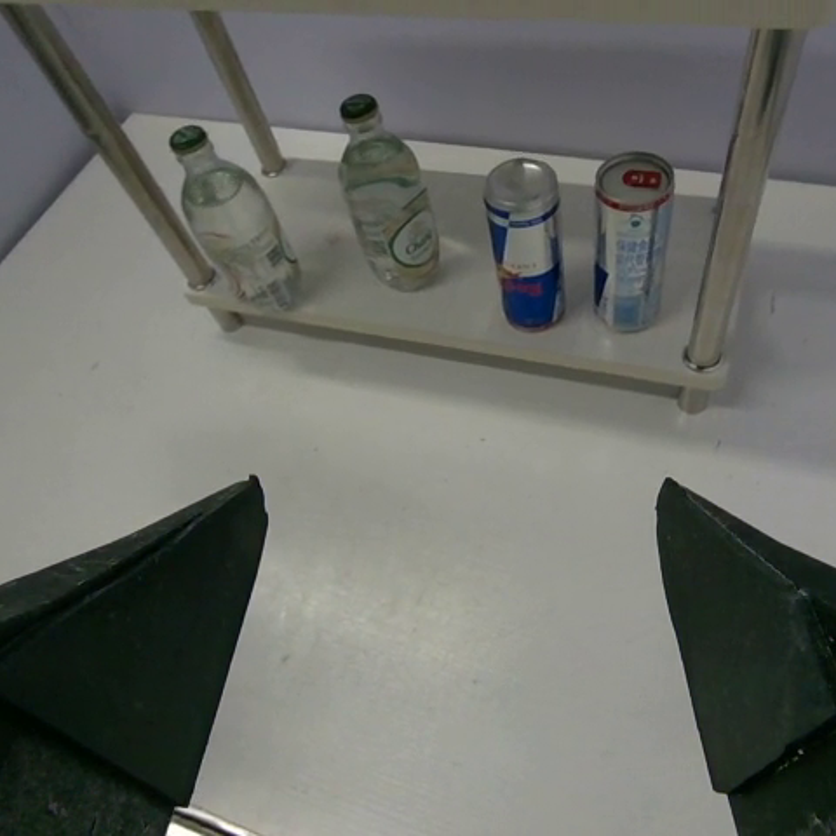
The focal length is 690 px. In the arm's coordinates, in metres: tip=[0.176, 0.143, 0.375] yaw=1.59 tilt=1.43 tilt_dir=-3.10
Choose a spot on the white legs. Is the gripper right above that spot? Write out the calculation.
White legs: at (728, 190)
Spot straight below the gripper: (560, 725)
Error right in the picture: about 0.121 m
Error up in the picture: about 0.244 m
Picture right, in the arm's axes = (cos(yaw), sin(yaw)) = (cos(1.59), sin(1.59)) = (-0.019, 1.000)
Picture up, in the arm's axes = (-sin(yaw), cos(yaw)) = (-1.000, -0.019)
Move = error right * picture right + error up * picture up = 0.121 * (-0.019, 1.000) + 0.244 * (-1.000, -0.019) = (-0.246, 0.116) m
Target = tip + move = (0.176, 0.143) + (-0.246, 0.116) = (-0.070, 0.259) m
Length of the move = sqrt((-0.246)^2 + 0.116^2) = 0.272 m
Lined up (within 0.02 m)? 0.272 >= 0.02, so no
